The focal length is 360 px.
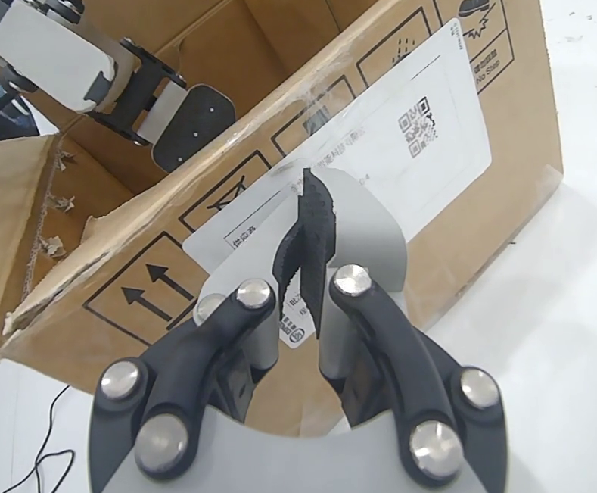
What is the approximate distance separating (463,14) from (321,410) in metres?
0.187

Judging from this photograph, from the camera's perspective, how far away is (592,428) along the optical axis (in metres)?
0.151

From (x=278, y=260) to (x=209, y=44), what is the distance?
1.062ft

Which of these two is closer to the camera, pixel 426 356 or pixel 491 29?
pixel 426 356

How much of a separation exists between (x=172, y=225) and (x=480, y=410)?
97 mm

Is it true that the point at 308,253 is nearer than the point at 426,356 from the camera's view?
No

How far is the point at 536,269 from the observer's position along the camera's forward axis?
0.198 m

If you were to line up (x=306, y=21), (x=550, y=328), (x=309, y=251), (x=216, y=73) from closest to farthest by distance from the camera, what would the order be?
(x=309, y=251)
(x=550, y=328)
(x=306, y=21)
(x=216, y=73)

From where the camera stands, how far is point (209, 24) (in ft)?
1.082

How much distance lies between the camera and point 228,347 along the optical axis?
0.079 meters

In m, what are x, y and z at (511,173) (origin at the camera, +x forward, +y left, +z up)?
(0.183, -0.111, 0.037)

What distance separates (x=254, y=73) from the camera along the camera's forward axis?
0.365 meters

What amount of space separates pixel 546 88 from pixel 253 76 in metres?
0.283

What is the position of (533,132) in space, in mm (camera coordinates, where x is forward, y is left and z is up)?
(177, -121, 58)

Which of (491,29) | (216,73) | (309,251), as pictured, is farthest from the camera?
(216,73)

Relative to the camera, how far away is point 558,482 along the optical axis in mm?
147

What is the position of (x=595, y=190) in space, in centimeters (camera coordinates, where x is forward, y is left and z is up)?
(20.3, -17.7, 3.1)

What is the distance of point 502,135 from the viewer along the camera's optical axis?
0.547 ft

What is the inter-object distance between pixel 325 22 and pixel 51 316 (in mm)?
255

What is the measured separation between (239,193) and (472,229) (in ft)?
0.427

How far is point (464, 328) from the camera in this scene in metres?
0.202

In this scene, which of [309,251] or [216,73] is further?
[216,73]

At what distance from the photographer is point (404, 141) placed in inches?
5.54
